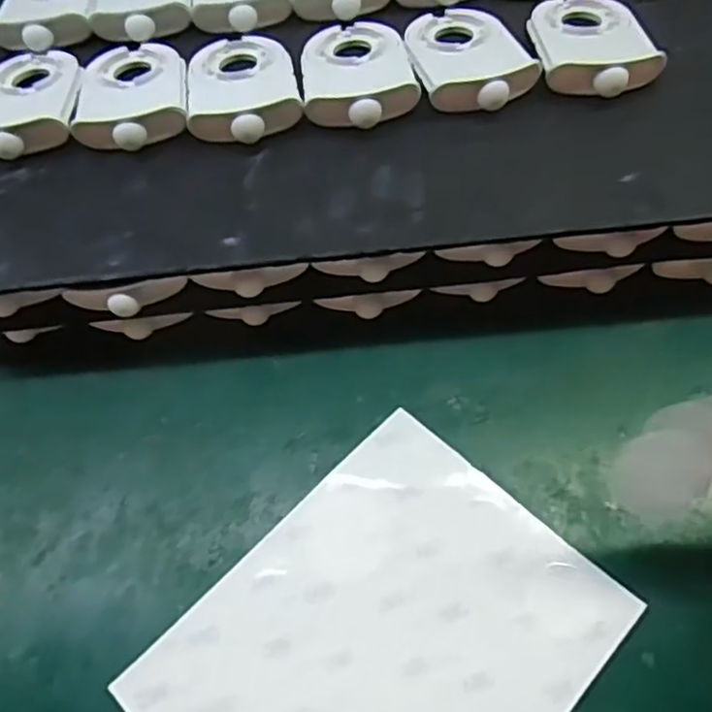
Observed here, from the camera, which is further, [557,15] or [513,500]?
[557,15]

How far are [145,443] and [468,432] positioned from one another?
160 mm

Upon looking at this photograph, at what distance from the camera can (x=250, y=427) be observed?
1.097 ft

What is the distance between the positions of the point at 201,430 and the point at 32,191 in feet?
0.499

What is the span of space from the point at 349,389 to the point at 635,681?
0.176m

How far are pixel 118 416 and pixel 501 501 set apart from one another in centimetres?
19.5

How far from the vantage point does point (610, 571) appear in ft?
0.940

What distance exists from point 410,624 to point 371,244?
0.167 meters

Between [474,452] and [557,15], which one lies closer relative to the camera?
[474,452]

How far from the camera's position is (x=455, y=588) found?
28.4cm

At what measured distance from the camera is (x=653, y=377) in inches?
13.17

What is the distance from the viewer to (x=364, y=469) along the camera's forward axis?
1.038 ft

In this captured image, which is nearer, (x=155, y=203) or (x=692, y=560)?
(x=692, y=560)

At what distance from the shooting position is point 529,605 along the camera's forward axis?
278 millimetres

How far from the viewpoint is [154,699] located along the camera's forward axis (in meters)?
0.273

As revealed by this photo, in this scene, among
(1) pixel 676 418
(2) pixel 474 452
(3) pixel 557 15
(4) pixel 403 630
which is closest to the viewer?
(1) pixel 676 418

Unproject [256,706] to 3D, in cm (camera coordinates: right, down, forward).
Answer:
(-4.0, 14.1, 27.0)

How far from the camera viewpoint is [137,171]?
1.142 ft

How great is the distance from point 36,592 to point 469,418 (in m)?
0.214

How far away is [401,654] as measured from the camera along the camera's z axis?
274 millimetres

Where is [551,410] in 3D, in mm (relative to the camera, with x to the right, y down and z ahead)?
(96, 27, 330)

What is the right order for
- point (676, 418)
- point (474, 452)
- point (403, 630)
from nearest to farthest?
1. point (676, 418)
2. point (403, 630)
3. point (474, 452)

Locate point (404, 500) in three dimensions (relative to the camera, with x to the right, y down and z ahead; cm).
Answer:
(2.2, 6.6, 30.6)
